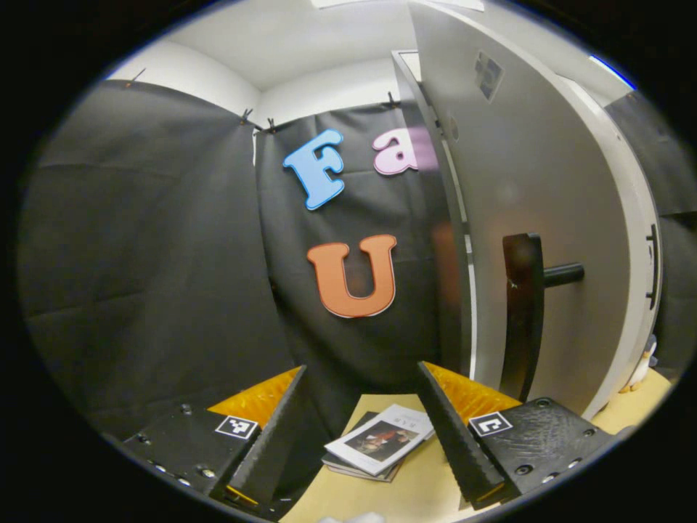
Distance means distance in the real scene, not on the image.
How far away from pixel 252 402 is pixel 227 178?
0.831 m

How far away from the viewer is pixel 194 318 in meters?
0.544

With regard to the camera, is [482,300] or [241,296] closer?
[482,300]

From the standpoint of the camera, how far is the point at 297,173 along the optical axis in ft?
2.778

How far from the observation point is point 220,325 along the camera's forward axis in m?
0.614

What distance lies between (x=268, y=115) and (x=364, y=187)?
2.235 feet

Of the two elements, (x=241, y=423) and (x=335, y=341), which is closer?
(x=241, y=423)

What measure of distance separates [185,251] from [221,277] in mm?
153

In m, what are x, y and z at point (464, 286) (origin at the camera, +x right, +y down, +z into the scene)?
(0.153, 0.038, 0.279)

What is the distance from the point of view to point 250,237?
0.776 meters

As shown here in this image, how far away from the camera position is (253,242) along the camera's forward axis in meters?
0.788

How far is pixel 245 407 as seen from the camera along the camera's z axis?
8.2 centimetres

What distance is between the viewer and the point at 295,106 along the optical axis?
849 millimetres

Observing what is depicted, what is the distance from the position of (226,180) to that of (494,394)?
2.912 ft

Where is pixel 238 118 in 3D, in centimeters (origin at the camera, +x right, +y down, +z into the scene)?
(-47.3, -67.3, 71.4)

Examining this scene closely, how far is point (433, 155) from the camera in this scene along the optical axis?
29.5 cm

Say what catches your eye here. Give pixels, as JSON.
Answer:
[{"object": "worktop", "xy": [409, 494]}]

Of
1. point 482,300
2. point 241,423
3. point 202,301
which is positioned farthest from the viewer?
point 202,301
